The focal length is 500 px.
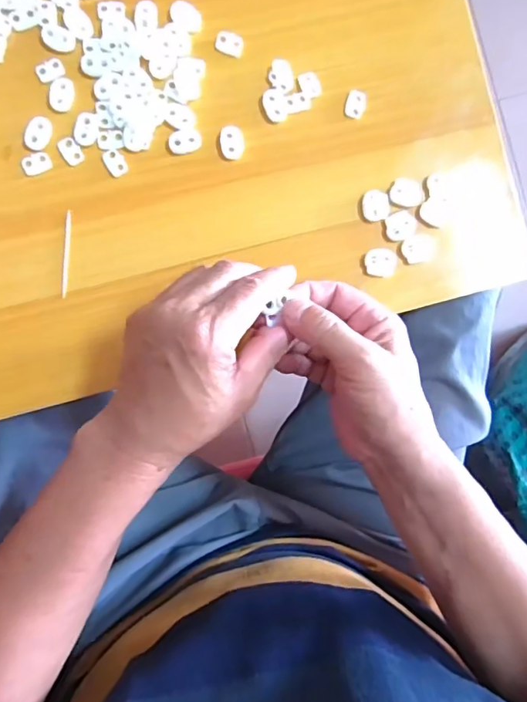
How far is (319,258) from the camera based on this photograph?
15.25 inches

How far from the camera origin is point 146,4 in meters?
0.361

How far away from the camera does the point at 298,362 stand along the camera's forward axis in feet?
1.172

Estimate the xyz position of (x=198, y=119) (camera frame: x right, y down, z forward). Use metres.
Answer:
(-0.046, -0.166, 0.363)

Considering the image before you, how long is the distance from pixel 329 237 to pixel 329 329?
11.6 cm

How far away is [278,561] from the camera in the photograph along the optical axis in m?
0.384

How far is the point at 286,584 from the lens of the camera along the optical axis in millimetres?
358

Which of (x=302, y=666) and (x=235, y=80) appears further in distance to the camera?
(x=235, y=80)

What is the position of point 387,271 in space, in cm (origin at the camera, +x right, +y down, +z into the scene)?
(9.2, -5.9, 37.1)

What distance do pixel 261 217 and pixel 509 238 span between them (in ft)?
0.616

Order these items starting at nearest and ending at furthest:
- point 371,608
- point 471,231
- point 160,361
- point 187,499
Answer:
point 160,361 < point 371,608 < point 471,231 < point 187,499

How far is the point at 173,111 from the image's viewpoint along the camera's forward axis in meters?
0.362

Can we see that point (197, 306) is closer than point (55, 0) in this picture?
Yes

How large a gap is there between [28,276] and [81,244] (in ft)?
0.139

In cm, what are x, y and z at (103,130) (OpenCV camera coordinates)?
(-11.3, -15.6, 35.8)

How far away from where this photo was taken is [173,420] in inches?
11.02

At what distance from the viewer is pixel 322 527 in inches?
17.32

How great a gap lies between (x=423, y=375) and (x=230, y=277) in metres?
0.206

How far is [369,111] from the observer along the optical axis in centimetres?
37.4

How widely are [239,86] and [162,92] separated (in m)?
0.056

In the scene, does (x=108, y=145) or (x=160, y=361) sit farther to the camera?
(x=108, y=145)

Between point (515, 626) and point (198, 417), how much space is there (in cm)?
23.6

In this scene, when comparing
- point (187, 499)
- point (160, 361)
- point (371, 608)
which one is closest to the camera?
point (160, 361)
